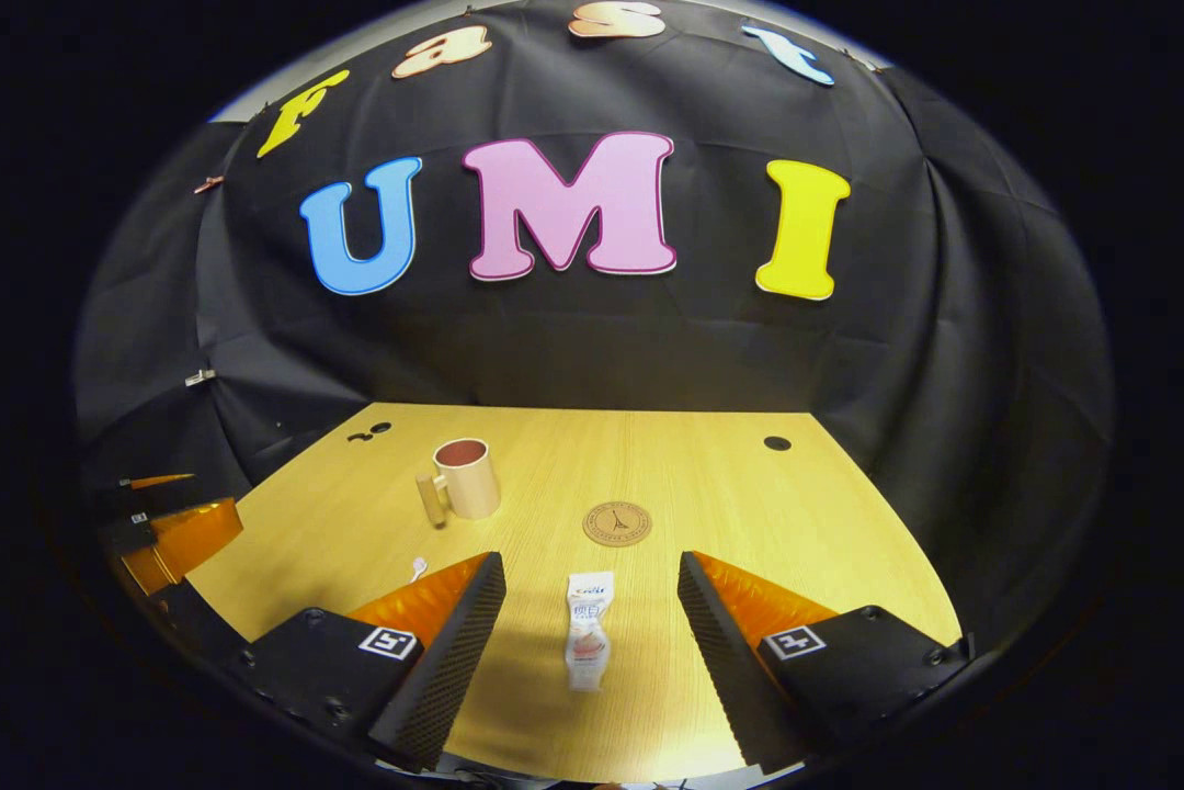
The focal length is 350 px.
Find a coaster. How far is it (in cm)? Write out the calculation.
Location: (615, 522)
Opposite edges: (583, 523), (650, 523)
Span in pixels = 650 - 583 = 67 px
Real span: about 8.4 cm
Distance from the camera = focal length * real span / span in pixels = 350 * 8.4 / 67 = 43.9 cm
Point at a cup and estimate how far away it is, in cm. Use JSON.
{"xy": [484, 495], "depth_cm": 42.8}
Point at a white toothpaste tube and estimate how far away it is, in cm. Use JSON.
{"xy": [591, 638], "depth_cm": 18.9}
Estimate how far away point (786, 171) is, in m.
0.402
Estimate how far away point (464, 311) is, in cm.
63.4
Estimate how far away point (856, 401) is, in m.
0.612
